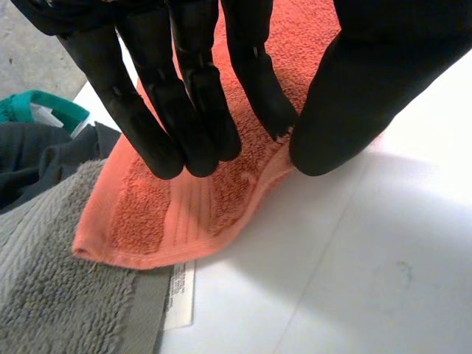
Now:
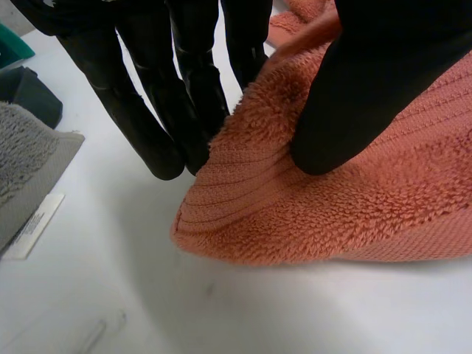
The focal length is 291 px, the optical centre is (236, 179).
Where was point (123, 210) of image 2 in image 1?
[280, 230]
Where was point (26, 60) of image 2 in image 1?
[86, 120]
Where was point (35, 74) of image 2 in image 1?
[104, 124]
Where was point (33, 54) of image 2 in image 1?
[88, 113]
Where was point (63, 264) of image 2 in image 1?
[241, 319]
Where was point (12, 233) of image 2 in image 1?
[163, 297]
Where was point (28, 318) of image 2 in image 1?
out of view
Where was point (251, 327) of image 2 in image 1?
out of view
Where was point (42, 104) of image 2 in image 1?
hidden
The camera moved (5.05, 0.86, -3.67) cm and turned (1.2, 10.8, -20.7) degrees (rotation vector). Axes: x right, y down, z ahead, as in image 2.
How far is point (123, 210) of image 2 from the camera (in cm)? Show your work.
Match in image 1: (280, 230)
Lens distortion: small
Without the rotation = (280, 230) rotated by (-1.2, -10.8, 20.7) degrees = (204, 238)
Disparity in x = 204 − 123 = 81 px
Pixels from centre = 204 − 236 = -32 px
Depth = (focal length × move right − pixels from centre × move ahead) ÷ disparity = (291 × 5.05 − (-32) × (-3.67)) ÷ 81 = (1469.55 − 117.44) ÷ 81 = 1352.11 ÷ 81 = 16.7 cm
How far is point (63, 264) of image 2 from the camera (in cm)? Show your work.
Match in image 1: (241, 319)
Lens distortion: small
Without the rotation = (241, 319) rotated by (-1.2, -10.8, 20.7) degrees = (133, 313)
Disparity in x = 133 − 63 = 70 px
Pixels from centre = 133 − 236 = -103 px
Depth = (focal length × move right − pixels from centre × move ahead) ÷ disparity = (291 × 5.05 − (-103) × (-3.67)) ÷ 70 = (1469.55 − 378.01) ÷ 70 = 1091.54 ÷ 70 = 15.6 cm
